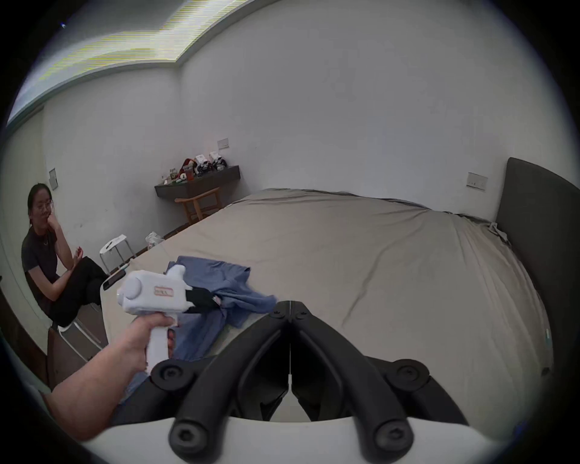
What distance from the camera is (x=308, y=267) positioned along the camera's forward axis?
581mm

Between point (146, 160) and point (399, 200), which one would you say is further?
point (146, 160)

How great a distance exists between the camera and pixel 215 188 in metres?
1.421

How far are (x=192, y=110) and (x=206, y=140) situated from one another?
1.651ft

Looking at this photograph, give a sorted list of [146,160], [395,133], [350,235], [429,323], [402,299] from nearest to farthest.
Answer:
[429,323]
[402,299]
[350,235]
[395,133]
[146,160]

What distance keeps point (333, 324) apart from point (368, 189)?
1005mm

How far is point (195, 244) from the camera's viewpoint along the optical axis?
0.788 m

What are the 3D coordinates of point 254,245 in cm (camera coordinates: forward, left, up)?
(73.7, 15.4, -5.6)

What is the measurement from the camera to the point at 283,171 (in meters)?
1.382

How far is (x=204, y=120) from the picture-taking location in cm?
152.6

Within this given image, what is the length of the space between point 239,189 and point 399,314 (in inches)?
69.08

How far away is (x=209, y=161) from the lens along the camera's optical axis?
5.022 ft

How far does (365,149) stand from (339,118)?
28.0cm

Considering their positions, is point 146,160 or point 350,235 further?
point 146,160

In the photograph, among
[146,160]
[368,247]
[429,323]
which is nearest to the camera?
[429,323]

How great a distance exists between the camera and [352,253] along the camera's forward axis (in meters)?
0.617

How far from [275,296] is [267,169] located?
4.068 feet

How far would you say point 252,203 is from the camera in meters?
1.234

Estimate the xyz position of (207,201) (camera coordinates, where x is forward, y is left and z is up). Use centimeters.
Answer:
(157.9, 83.0, 31.3)

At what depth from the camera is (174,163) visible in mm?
1776

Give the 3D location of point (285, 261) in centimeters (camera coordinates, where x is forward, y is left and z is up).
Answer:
(62.3, 1.7, -10.6)

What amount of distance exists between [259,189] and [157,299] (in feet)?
4.902

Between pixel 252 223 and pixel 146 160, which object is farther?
pixel 146 160
